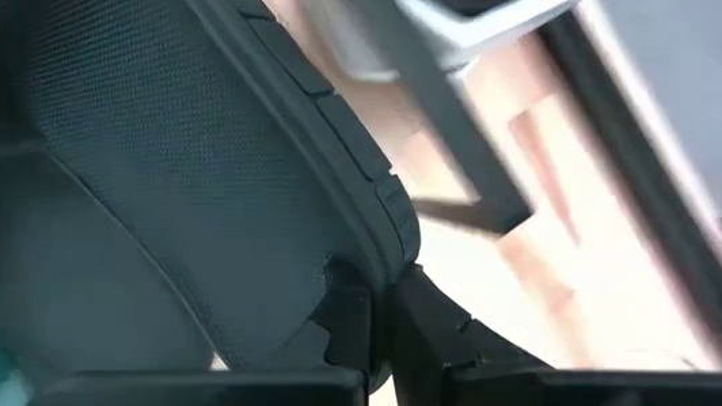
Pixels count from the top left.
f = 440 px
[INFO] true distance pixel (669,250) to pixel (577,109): 11.3 cm
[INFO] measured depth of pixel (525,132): 29.4 cm
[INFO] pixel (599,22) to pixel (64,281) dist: 33.3 cm
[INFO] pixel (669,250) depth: 30.4 cm
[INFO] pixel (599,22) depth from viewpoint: 28.7 cm
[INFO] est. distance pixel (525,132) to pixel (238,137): 23.2 cm
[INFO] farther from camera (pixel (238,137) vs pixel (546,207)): pixel (546,207)
